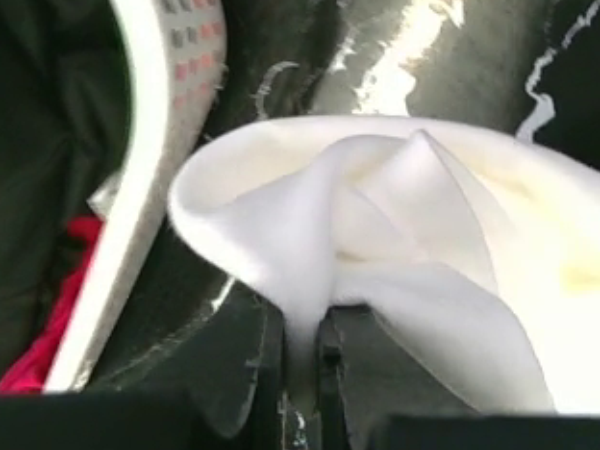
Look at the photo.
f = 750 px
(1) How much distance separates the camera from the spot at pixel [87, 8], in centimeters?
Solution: 26.3
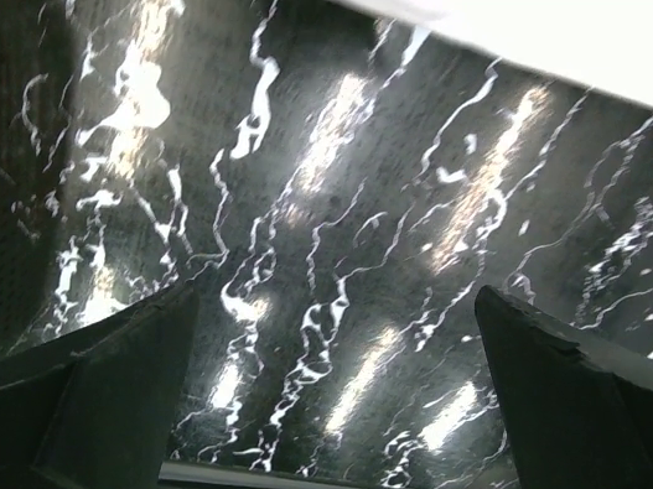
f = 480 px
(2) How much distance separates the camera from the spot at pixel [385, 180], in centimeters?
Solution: 25.8
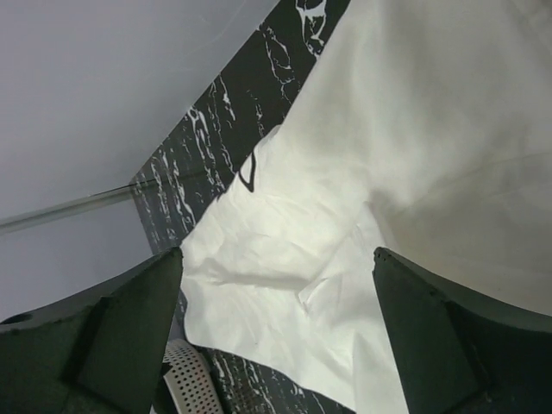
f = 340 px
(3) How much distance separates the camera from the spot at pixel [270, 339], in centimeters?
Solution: 37.9
